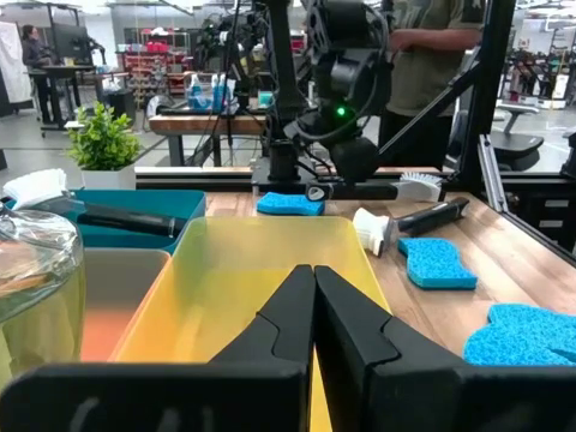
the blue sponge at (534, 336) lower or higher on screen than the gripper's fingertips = Lower.
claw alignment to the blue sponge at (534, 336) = Right: 9 in; down: 7 in.
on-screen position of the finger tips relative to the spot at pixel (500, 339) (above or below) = Above.
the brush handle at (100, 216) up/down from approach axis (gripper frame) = Down: 4 in.
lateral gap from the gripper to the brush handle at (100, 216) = Left: 9 in.
